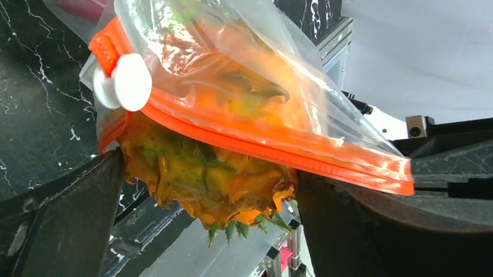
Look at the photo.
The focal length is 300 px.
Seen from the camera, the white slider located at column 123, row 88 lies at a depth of 8.9 cm.
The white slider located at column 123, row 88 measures 1.8 cm across.
